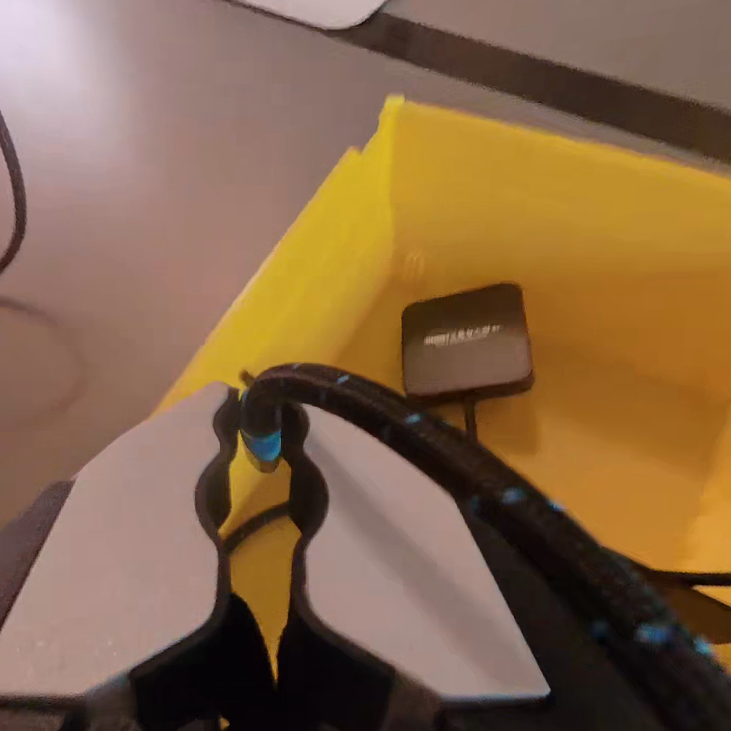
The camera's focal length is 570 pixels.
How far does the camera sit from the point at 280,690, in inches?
8.7 in.

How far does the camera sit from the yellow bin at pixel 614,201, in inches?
10.5 in.

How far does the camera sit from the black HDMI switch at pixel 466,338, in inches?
12.1 in.

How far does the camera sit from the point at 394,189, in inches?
11.9 in.

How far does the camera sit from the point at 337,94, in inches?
17.9 in.

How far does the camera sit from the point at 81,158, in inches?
16.5 in.

